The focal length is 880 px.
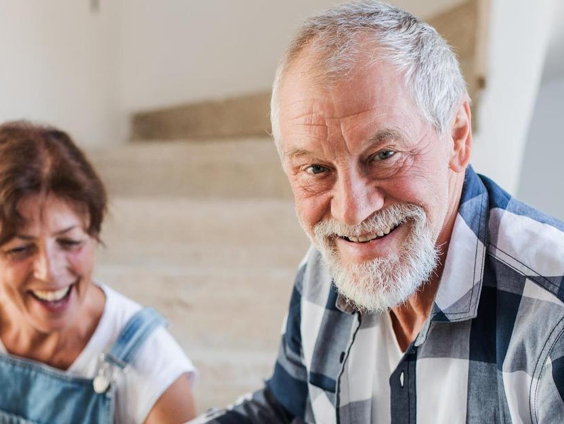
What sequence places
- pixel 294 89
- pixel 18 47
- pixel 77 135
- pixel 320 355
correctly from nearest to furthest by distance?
pixel 294 89
pixel 320 355
pixel 18 47
pixel 77 135

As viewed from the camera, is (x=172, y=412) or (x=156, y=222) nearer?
(x=172, y=412)

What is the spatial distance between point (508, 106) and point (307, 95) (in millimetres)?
918

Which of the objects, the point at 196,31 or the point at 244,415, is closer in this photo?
the point at 244,415

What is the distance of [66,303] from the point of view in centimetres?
139

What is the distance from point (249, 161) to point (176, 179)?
28 cm

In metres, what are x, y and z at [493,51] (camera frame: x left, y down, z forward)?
(-0.47, -0.36, 2.03)

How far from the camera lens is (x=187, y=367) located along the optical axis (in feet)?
4.69

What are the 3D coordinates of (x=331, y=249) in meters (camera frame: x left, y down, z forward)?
(-0.06, 0.05, 1.14)

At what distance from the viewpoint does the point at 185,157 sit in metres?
2.92

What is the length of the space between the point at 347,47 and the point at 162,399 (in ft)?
2.20

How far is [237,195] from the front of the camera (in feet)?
9.28

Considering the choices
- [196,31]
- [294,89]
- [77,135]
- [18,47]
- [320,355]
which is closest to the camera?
[294,89]

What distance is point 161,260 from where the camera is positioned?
240 cm

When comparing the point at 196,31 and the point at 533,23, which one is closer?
the point at 533,23

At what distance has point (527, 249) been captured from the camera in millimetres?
1093

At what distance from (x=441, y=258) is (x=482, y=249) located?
0.06 meters

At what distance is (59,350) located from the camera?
142 cm

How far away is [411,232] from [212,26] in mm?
3116

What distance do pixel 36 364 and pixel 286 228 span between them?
109cm

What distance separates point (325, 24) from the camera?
105 cm

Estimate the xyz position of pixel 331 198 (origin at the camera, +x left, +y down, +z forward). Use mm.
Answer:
(-59, -16, 1076)

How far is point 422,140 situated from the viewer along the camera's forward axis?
1.04 m
